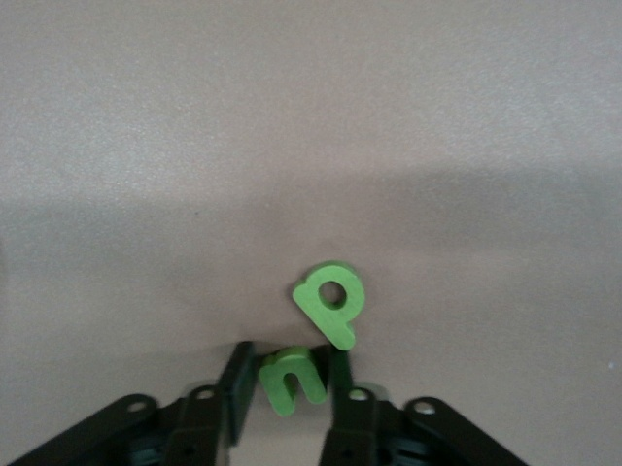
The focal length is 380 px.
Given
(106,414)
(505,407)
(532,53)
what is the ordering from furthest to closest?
(505,407), (532,53), (106,414)

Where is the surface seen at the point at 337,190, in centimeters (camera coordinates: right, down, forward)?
(0.9, -1.8, 14.5)

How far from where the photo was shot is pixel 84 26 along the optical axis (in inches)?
5.41

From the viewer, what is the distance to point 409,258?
0.487 feet

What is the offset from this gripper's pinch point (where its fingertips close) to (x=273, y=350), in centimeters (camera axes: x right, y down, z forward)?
(-0.6, -1.5, -0.9)

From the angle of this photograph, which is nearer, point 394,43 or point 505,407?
point 394,43

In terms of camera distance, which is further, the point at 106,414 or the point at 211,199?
the point at 211,199

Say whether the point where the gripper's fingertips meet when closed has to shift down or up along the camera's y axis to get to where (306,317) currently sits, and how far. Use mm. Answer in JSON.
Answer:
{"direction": "up", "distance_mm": 29}

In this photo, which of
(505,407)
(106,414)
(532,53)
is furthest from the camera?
(505,407)

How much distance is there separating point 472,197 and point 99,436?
142 millimetres

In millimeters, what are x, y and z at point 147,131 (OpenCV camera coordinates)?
(-64, -40, 143)

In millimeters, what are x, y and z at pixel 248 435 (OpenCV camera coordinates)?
(-28, 86, 162)

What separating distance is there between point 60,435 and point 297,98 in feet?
0.415

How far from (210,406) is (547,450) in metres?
0.146

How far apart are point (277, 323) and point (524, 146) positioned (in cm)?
11.8

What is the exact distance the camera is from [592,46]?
0.444ft

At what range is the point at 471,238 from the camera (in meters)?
0.147

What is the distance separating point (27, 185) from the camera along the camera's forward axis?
0.482 ft

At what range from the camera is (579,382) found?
155 millimetres

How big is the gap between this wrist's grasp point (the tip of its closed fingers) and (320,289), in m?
0.046

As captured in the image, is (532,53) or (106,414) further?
(532,53)

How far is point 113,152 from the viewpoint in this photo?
144mm

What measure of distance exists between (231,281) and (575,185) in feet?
0.455

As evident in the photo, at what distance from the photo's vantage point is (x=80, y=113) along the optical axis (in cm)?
14.2

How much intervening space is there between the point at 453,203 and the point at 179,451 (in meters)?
0.121

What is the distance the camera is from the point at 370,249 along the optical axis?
0.148 m

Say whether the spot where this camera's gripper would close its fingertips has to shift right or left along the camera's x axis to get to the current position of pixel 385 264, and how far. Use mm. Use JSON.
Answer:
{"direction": "right", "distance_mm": 38}
